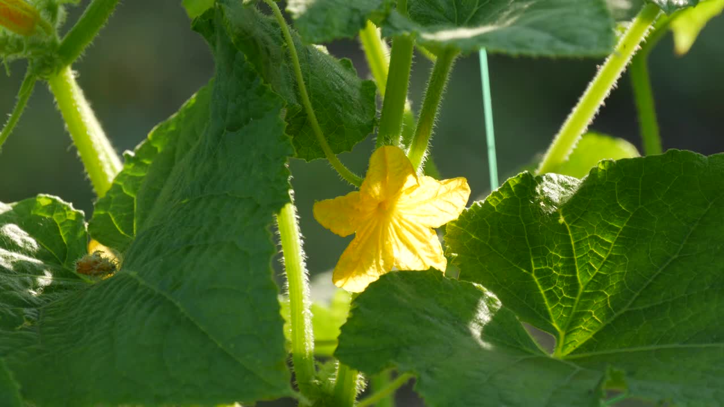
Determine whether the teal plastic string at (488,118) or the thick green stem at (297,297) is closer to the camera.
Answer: The thick green stem is in front.
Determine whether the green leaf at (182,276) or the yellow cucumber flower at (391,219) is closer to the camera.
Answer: The green leaf is in front.
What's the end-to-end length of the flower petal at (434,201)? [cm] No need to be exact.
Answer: About 2 centimetres, I think.
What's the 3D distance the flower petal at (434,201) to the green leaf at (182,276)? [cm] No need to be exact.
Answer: It comes to 9 centimetres.
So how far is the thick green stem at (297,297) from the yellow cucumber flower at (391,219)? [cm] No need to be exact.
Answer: They're about 4 centimetres apart.
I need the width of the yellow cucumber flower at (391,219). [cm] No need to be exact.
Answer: roughly 5 centimetres
